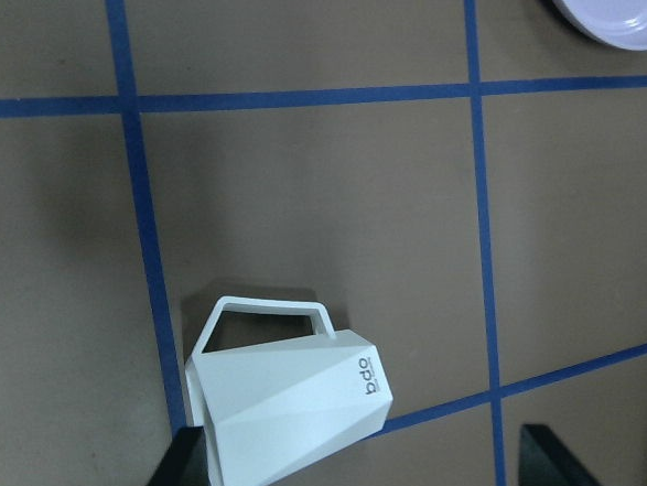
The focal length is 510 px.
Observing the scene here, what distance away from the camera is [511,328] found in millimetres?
407

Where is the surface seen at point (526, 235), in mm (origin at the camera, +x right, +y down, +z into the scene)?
(161, -6, 404)

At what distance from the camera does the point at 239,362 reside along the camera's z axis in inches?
10.92

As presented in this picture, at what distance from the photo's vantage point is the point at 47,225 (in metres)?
0.285

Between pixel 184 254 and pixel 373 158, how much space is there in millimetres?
141

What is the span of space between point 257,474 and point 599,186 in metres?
0.354

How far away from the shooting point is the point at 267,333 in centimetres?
33.5

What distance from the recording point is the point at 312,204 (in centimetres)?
33.8

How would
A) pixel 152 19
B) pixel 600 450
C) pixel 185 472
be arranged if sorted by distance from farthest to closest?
pixel 600 450
pixel 152 19
pixel 185 472

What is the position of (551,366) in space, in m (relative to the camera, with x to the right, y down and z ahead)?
(0.191, 0.104, 0.425)

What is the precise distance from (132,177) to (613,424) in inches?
17.90

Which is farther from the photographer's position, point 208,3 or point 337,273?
point 337,273

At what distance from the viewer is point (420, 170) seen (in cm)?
36.5

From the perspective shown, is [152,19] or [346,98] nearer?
[152,19]

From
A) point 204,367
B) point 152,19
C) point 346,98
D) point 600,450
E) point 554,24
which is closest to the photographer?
point 204,367

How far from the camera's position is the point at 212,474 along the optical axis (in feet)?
0.853

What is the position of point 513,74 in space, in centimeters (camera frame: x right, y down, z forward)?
(14.3, -12.8, 38.5)

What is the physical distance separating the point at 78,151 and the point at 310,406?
0.626 feet

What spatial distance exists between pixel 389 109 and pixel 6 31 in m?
0.229

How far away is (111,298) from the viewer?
0.983 feet

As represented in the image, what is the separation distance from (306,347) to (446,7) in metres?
0.256

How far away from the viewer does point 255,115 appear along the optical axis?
0.320 m
